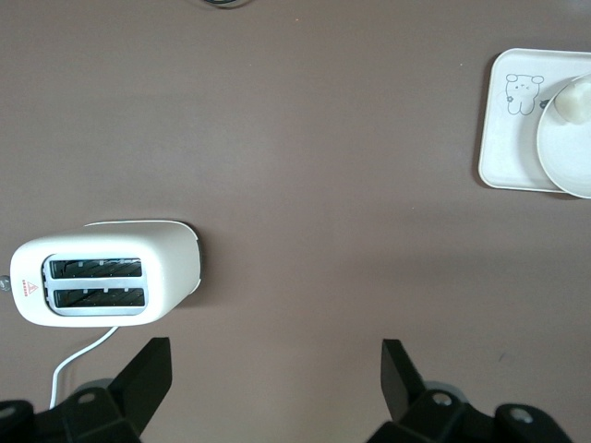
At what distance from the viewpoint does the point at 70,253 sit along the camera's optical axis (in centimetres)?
46.6

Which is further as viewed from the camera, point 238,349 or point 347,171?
point 238,349

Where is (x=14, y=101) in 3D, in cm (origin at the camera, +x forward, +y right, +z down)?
(61.7, -49.3, -21.6)

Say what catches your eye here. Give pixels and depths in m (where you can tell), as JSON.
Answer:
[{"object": "bun", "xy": [578, 101]}, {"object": "plate", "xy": [565, 152], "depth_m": 0.587}]

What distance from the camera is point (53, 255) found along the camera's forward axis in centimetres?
46.7

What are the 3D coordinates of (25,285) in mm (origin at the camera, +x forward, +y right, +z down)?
(469, -361, 80)

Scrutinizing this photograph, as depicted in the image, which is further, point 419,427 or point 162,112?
point 162,112

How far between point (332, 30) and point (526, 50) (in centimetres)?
31.3

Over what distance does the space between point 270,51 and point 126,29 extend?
0.24 m

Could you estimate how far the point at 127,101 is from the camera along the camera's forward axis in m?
0.61

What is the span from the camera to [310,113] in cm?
60.0

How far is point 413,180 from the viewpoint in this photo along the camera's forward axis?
1.990ft

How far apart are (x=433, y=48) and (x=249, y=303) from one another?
0.53 metres

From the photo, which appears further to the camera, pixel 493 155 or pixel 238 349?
pixel 238 349

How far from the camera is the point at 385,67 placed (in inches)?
23.06

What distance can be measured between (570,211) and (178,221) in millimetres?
673

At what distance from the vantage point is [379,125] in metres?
0.60

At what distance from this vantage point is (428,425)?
9.2 centimetres
